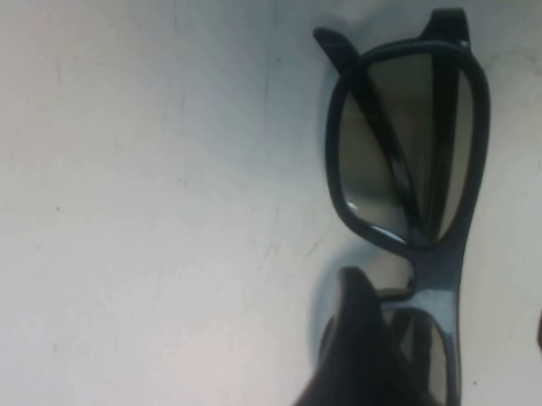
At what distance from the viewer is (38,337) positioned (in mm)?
173

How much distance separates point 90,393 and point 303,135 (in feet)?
0.380

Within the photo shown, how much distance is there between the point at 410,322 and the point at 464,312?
3.5 cm

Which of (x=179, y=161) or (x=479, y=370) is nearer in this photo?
(x=179, y=161)

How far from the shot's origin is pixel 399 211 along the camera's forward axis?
176 mm

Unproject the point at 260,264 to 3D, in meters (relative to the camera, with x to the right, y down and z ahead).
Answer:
(-0.003, 0.017, 0.176)

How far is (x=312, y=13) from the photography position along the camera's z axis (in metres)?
0.157

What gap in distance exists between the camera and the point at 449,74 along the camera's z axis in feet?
0.538

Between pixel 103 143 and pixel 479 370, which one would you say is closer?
pixel 103 143

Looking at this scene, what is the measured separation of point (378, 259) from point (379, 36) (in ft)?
0.242

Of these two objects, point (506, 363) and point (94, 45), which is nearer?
point (94, 45)

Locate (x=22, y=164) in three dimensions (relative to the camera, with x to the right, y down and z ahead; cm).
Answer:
(-7.5, -1.5, 15.7)

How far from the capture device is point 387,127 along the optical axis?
0.167 metres

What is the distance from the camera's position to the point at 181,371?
0.601ft

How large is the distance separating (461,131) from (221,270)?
0.092 metres

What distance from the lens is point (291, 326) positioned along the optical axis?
18.4 cm

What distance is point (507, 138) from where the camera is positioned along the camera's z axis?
0.172 m

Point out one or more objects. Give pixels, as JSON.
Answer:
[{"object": "glasses", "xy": [406, 152]}]
